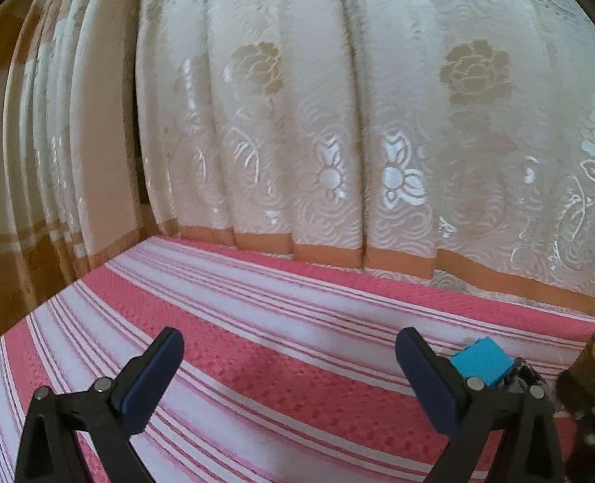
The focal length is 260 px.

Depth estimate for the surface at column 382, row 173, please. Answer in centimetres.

24.7cm

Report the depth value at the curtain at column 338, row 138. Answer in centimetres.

25.1cm

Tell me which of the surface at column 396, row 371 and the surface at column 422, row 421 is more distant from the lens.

the surface at column 396, row 371

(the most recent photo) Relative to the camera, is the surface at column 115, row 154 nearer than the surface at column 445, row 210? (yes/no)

no

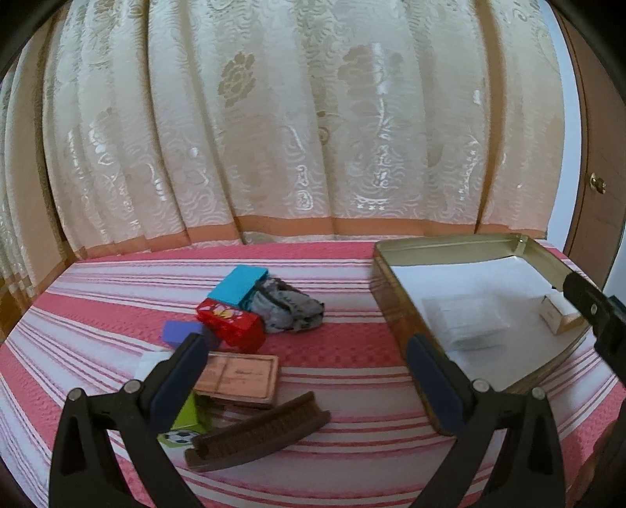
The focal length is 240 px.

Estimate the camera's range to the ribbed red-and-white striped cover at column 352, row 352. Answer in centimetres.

19.4cm

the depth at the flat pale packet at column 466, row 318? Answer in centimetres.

17.7cm

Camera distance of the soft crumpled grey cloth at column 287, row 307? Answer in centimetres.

20.3cm

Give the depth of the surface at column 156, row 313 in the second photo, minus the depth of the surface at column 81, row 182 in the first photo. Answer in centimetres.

-3.9cm

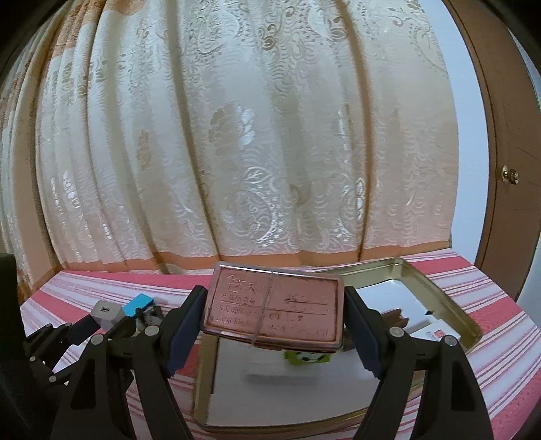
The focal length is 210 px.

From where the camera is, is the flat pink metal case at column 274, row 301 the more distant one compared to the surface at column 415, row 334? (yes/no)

no

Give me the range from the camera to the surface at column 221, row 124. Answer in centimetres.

29.6cm

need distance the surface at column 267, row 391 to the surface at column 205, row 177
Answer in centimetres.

33.5cm

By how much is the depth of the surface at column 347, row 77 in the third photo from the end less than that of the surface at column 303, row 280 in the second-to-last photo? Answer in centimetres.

7.3cm

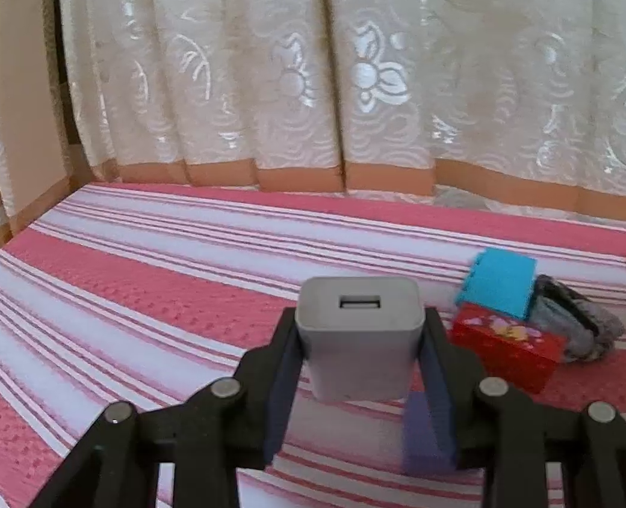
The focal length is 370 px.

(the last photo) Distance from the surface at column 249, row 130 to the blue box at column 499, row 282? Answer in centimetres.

28.5cm

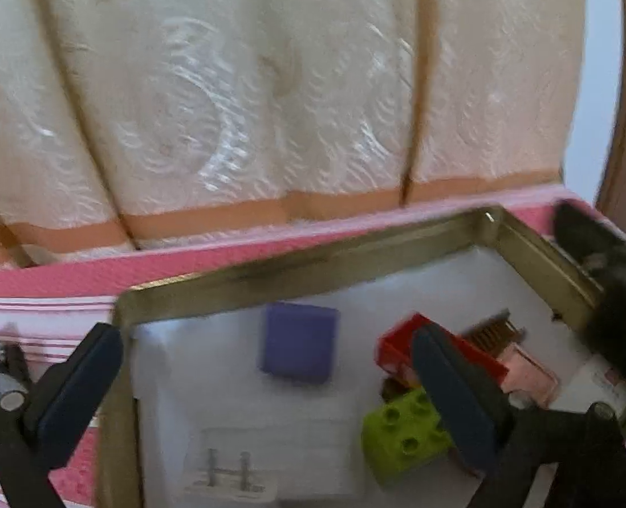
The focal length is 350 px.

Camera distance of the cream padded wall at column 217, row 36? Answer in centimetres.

20.1cm

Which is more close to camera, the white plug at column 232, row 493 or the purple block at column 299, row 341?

the white plug

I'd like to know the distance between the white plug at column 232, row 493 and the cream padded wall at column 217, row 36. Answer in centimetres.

26.3cm

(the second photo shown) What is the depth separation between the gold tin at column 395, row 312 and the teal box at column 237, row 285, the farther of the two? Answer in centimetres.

4.0cm

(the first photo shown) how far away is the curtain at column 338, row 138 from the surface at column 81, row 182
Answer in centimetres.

37.4cm

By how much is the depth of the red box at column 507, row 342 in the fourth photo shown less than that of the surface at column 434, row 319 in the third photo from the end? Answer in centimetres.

3.3cm

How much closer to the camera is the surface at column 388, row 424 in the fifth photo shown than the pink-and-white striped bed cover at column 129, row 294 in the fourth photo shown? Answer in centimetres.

13.5cm

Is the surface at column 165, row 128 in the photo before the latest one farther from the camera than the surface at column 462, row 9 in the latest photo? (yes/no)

yes

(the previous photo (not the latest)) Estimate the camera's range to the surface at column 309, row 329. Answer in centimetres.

10.4cm

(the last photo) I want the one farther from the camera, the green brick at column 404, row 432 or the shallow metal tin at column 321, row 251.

the shallow metal tin

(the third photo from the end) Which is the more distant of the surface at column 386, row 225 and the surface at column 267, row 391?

the surface at column 386, row 225

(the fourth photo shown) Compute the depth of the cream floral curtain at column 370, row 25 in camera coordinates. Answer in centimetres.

25.4cm

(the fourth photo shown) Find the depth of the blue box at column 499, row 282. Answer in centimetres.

20.5cm

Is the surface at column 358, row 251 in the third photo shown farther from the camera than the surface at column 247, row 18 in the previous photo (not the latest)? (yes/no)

yes

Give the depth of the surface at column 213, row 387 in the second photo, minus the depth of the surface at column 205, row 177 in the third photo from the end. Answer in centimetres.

-19.8cm

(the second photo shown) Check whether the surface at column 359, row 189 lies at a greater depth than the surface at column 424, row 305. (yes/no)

yes

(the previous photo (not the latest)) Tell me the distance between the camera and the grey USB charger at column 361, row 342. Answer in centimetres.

10.4cm

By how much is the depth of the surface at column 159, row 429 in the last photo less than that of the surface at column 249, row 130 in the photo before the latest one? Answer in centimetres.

20.6cm

